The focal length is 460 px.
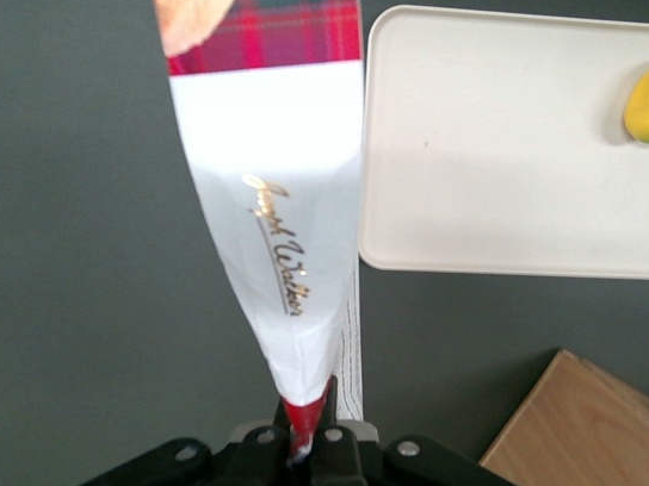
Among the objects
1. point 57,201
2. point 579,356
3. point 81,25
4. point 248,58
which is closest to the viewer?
point 248,58

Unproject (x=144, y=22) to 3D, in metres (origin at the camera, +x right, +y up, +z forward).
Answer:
(-0.174, 0.215, 0.454)

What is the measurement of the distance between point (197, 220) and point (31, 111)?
0.193 m

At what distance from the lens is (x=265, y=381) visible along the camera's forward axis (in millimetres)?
553

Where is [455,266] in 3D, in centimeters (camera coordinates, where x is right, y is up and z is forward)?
(14.7, -2.6, 51.6)

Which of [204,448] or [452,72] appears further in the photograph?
[452,72]

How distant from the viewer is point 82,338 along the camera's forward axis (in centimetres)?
53.6

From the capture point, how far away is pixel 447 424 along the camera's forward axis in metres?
0.569

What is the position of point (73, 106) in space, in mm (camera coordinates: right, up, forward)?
(-252, 137, 472)

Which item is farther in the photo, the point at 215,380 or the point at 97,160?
the point at 215,380

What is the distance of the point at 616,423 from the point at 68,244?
0.588 m

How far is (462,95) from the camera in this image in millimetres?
474

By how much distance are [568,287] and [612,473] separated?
7.82 inches

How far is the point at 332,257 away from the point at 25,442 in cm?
63.0

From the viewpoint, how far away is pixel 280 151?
0.102 metres

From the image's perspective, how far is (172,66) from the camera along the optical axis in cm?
9.7

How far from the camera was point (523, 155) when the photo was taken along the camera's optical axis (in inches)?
19.26

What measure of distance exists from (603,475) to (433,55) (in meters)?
0.434

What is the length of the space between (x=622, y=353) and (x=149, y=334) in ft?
1.851

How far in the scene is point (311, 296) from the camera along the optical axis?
0.376 feet

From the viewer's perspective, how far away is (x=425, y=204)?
50.0cm

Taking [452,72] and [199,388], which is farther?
[199,388]

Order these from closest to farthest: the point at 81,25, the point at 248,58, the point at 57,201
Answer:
the point at 248,58 → the point at 81,25 → the point at 57,201
